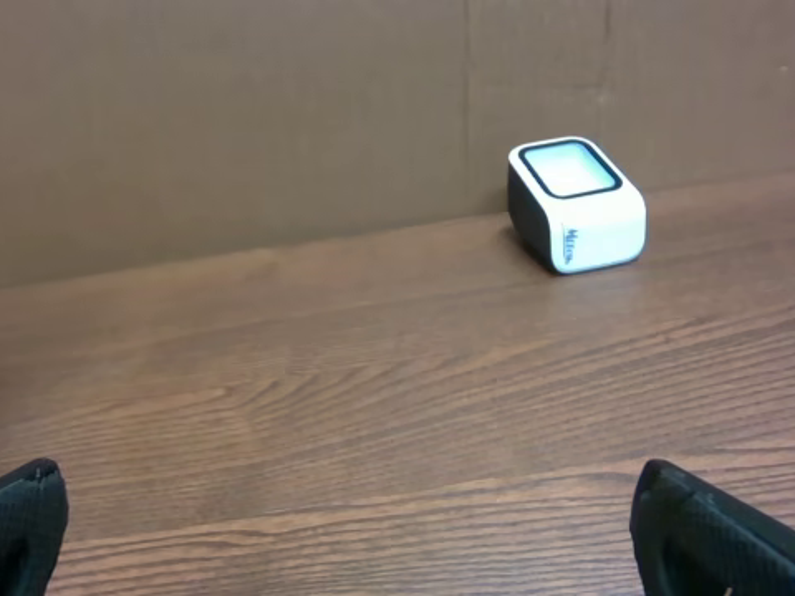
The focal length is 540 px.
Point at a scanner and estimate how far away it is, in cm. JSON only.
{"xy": [575, 206], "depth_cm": 46.5}
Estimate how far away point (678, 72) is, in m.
0.567
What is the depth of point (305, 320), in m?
0.476
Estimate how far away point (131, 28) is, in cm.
53.5
